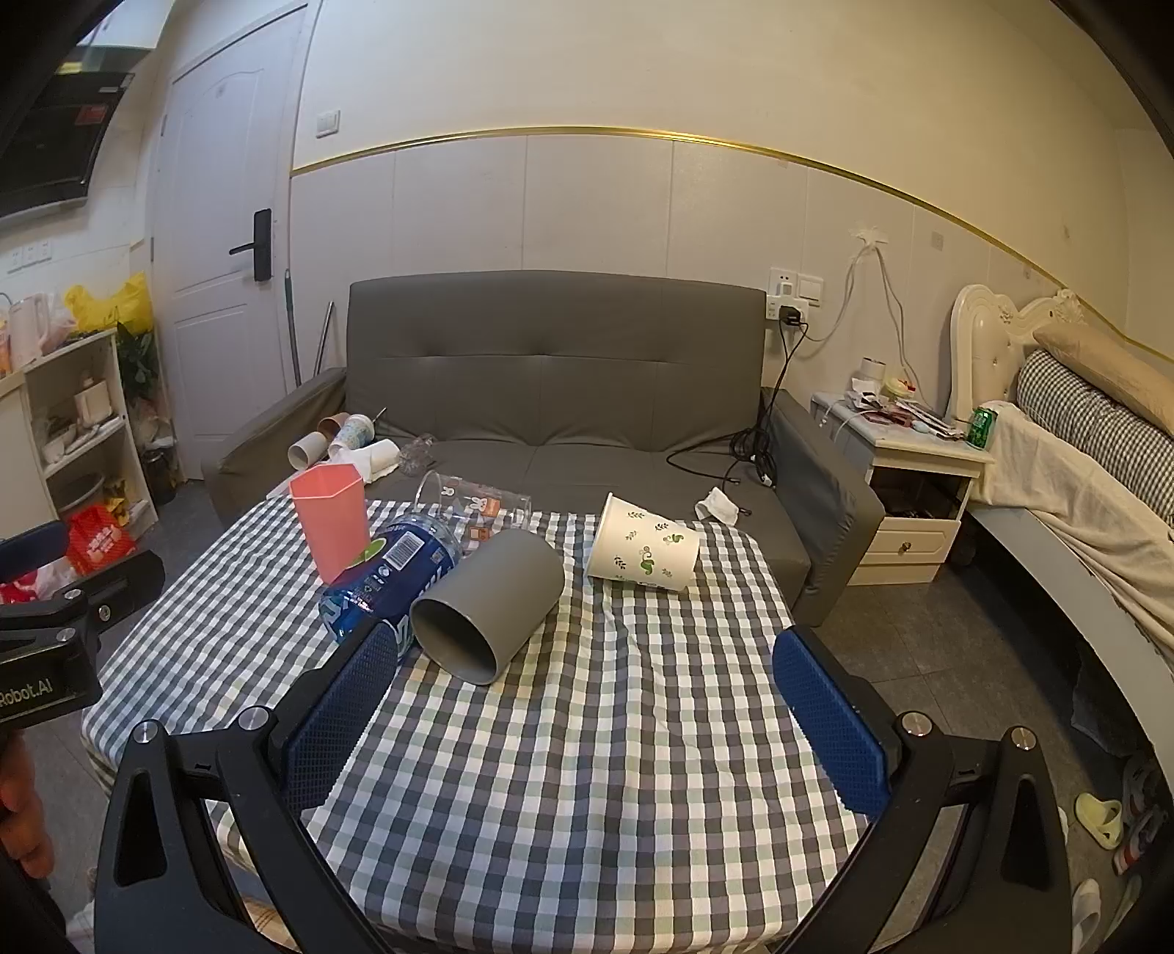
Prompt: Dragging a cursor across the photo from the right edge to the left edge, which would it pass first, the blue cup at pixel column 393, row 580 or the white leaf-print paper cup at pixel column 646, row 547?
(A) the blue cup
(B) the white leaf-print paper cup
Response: B

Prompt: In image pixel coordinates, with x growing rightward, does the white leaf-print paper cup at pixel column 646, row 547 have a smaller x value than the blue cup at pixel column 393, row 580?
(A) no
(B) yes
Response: A

